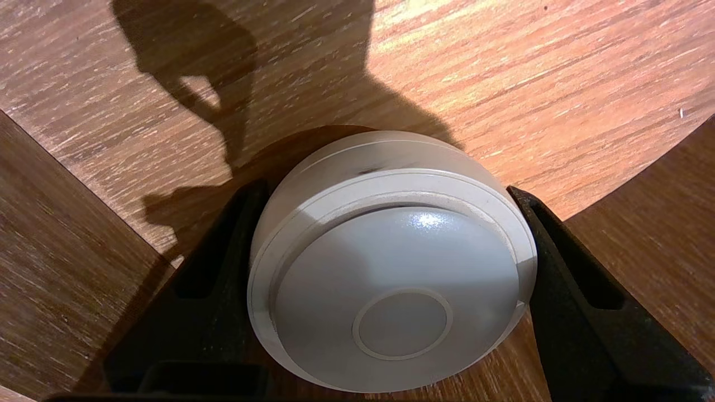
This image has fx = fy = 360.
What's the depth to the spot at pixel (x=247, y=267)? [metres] 0.094
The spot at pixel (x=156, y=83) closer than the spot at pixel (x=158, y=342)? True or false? false
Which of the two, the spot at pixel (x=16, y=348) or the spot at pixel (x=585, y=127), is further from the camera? spot at pixel (x=585, y=127)
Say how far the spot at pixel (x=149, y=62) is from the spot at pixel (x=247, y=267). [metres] 0.067
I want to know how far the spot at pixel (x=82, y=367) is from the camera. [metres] 0.097
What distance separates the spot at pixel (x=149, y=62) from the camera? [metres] 0.106
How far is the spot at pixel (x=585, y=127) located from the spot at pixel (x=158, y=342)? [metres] 0.157
